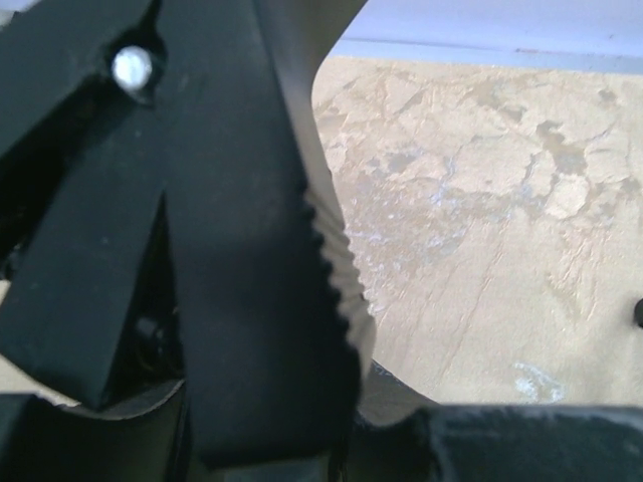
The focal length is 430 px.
Input: distance camera pixel column 287, row 151
Output: approx. 6.0 cm
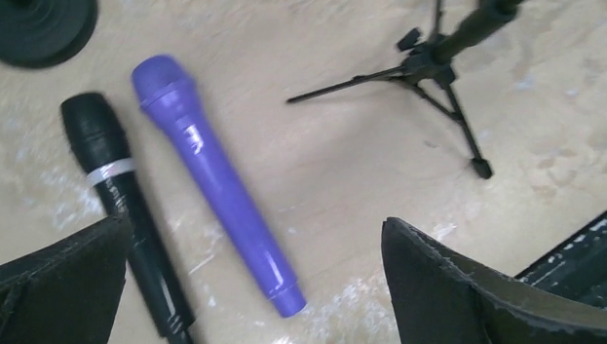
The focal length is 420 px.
Input: distance camera pixel column 67, row 201
Output: approx. 34.3 cm
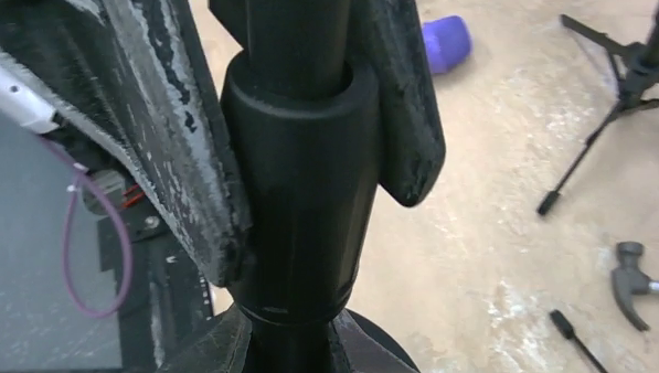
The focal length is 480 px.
Input: distance camera pixel column 369, row 304
Output: approx. 42.8 cm
